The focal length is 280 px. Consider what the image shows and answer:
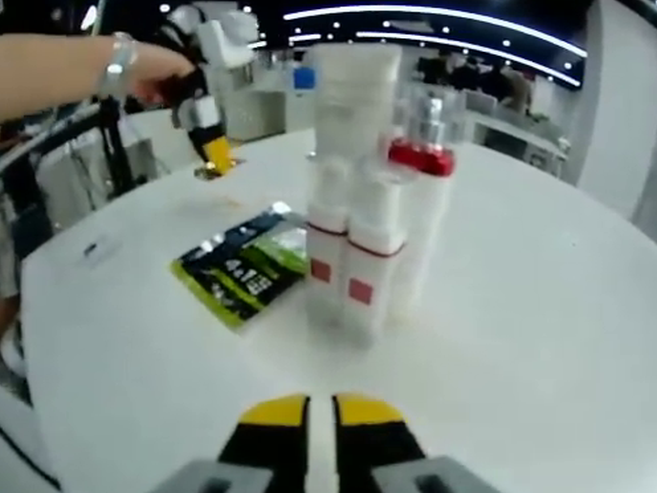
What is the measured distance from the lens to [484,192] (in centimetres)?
47.5

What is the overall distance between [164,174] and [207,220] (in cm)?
179.5

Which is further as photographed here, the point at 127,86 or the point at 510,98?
the point at 510,98

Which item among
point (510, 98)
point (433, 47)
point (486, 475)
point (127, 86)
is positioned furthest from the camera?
point (433, 47)

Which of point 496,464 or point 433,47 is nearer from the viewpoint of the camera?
point 496,464

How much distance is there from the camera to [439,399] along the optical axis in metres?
0.155

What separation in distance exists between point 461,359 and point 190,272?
9.85 inches

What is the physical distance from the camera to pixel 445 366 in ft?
0.579

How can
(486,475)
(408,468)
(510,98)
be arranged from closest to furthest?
1. (408,468)
2. (486,475)
3. (510,98)

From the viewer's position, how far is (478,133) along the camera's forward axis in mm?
1896

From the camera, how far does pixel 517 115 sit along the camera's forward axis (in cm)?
236.3

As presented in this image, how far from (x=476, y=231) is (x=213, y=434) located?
373 millimetres

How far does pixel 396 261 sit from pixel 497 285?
17.5cm

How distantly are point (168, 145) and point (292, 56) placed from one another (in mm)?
3685

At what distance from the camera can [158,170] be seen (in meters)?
1.651

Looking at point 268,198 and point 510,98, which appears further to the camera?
point 510,98

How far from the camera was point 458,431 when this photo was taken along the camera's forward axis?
0.134 m

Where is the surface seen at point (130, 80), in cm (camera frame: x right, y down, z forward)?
(-20.6, -18.6, 20.1)

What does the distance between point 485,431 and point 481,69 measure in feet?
13.167

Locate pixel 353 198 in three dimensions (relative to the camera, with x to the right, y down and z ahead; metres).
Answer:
(0.013, -0.025, 0.145)

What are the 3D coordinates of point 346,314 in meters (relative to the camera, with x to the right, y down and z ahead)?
(0.012, 0.044, 0.178)

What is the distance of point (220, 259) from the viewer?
0.856ft

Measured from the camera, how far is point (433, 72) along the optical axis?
3112 millimetres
